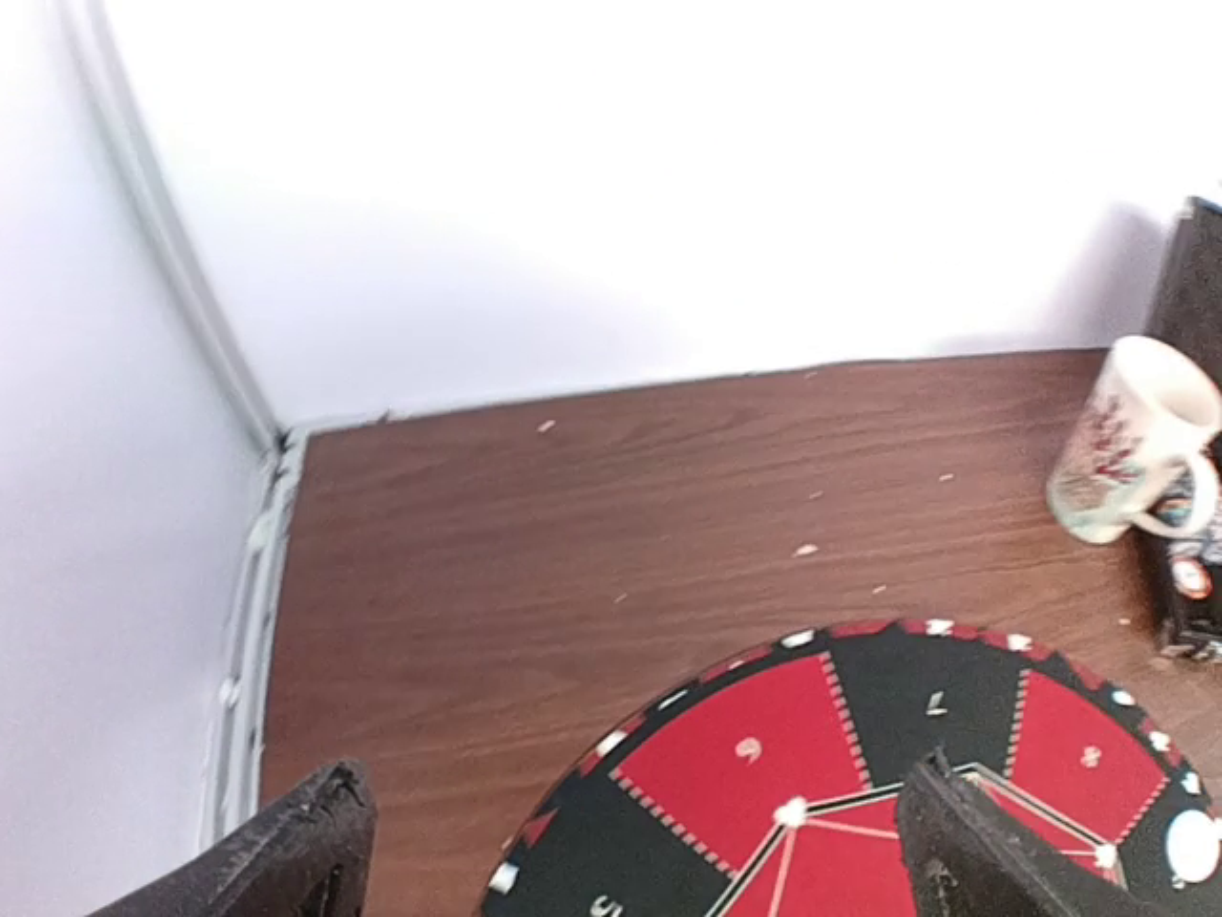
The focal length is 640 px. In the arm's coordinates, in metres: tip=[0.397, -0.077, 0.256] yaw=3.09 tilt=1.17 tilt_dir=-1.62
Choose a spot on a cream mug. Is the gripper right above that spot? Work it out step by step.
Cream mug: pixel (1152, 411)
Spot straight below the gripper: (644, 907)
Offset right in the picture: about 0.321 m
Offset up in the picture: about 0.218 m
Picture right, in the arm's axes = (cos(yaw), sin(yaw)) = (cos(3.09), sin(3.09)) = (-0.999, 0.052)
Picture up, in the arm's axes = (-sin(yaw), cos(yaw)) = (-0.052, -0.999)
Move = offset right * picture right + offset up * picture up = 0.321 * (-0.999, 0.052) + 0.218 * (-0.052, -0.999) = (-0.332, -0.201) m
Goal = tip + move = (0.397, -0.077) + (-0.332, -0.201) = (0.065, -0.278) m
Distance to move = sqrt((-0.332)^2 + (-0.201)^2) = 0.388 m
Lined up (within 0.02 m)? 0.388 >= 0.02, so no
